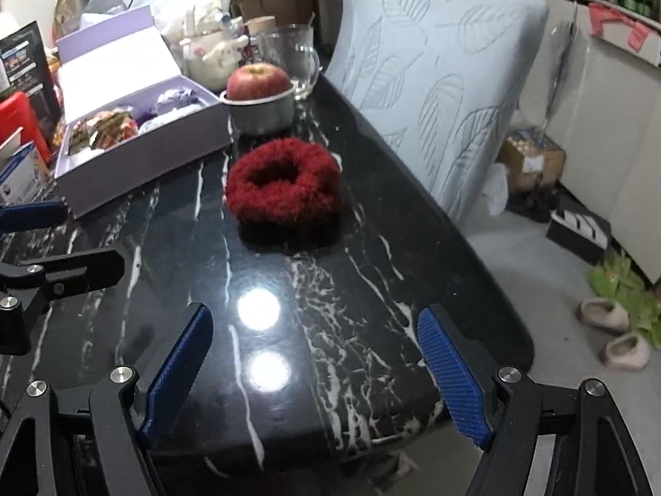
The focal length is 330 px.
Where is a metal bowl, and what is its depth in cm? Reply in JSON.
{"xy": [264, 115], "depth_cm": 35.7}
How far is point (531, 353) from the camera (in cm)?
16.3
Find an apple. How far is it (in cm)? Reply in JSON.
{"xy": [262, 80], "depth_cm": 34.0}
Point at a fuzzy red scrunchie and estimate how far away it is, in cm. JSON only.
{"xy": [302, 189], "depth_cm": 23.5}
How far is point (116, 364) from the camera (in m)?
0.178
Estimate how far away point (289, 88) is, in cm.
36.2
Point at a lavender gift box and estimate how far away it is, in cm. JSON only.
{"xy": [117, 63], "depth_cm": 48.5}
